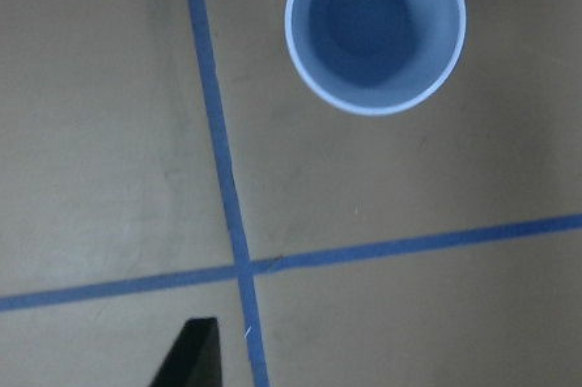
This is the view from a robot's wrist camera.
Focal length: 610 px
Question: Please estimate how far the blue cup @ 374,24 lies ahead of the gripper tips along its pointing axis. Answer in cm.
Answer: 21.2 cm or so.

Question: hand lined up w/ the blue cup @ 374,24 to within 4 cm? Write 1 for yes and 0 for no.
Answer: 0

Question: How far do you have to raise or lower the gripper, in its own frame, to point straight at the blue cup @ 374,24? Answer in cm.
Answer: You'd move 8.5 cm up.

